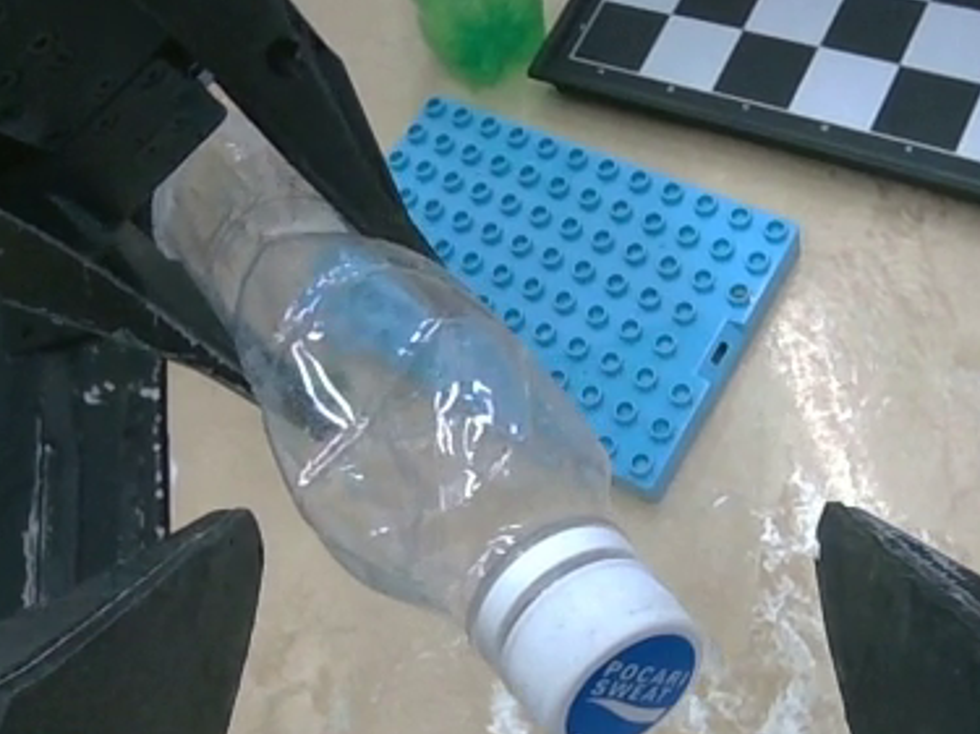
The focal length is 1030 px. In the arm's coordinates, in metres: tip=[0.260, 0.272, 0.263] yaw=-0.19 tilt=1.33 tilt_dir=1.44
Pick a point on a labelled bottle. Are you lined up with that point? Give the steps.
Labelled bottle: at (445, 471)
Going straight down, the gripper lands at: (552, 554)
Error right in the picture ~ -0.020 m
Error up in the picture ~ 0.019 m
Picture right, in the arm's axes = (cos(yaw), sin(yaw)) = (cos(-0.19), sin(-0.19)) = (0.982, -0.189)
Picture up, in the arm's axes = (-sin(yaw), cos(yaw)) = (0.189, 0.982)
Move = error right * picture right + error up * picture up = -0.020 * (0.982, -0.189) + 0.019 * (0.189, 0.982) = (-0.016, 0.022) m
Target = tip + move = (0.260, 0.272) + (-0.016, 0.022) = (0.244, 0.294) m
Distance to move = sqrt((-0.016)**2 + 0.022**2) = 0.027 m
Lined up (within 0.02 m)? 0.027 >= 0.02, so no
